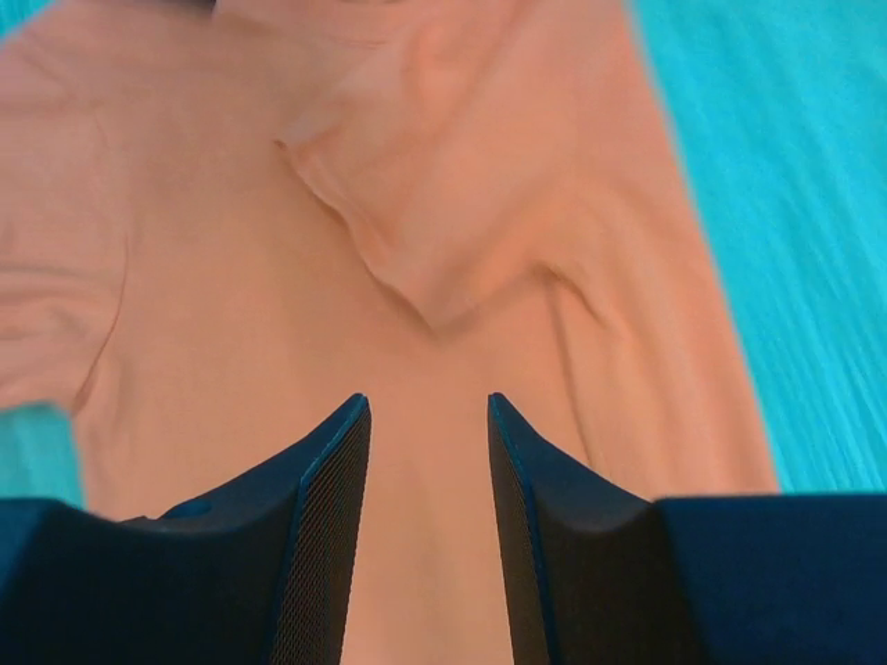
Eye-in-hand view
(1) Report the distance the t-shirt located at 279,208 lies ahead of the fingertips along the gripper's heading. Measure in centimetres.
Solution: 15.6 cm
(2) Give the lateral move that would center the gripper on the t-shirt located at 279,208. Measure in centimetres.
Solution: Left 8.2 cm
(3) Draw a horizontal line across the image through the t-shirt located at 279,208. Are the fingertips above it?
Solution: No
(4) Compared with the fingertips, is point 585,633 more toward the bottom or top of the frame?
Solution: Bottom
